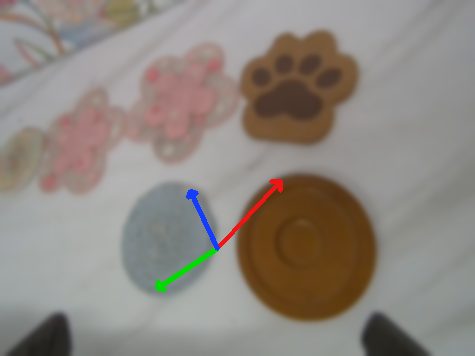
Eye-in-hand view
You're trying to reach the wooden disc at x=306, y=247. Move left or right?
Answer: right
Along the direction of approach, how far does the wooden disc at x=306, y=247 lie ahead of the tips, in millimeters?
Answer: 125
